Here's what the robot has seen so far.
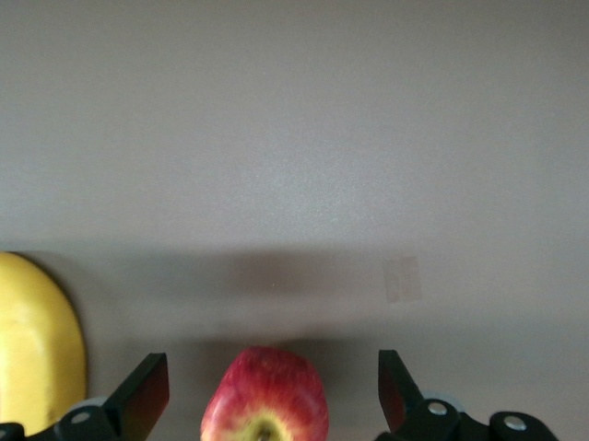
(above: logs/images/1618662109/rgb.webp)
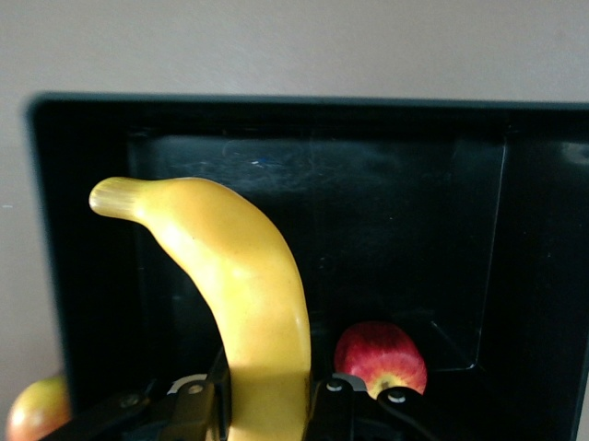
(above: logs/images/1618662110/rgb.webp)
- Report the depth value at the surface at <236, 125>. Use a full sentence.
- Relative to the camera, the surface at <236, 125> sits at a depth of 25.9 cm.
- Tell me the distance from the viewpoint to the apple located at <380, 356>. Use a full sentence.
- In this image, the depth of the apple located at <380, 356> is roughly 27.5 cm.
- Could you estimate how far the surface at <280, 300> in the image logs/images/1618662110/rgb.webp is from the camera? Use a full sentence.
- The camera sees the surface at <280, 300> in the image logs/images/1618662110/rgb.webp at a depth of 13.0 cm.
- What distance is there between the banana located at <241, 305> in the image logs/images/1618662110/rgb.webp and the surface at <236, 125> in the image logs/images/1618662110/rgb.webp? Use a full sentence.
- From the banana located at <241, 305> in the image logs/images/1618662110/rgb.webp to the surface at <236, 125> in the image logs/images/1618662110/rgb.webp it is 16.7 cm.
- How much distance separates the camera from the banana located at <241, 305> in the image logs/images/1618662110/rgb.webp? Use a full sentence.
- The camera's distance to the banana located at <241, 305> in the image logs/images/1618662110/rgb.webp comes out to 12.7 cm.
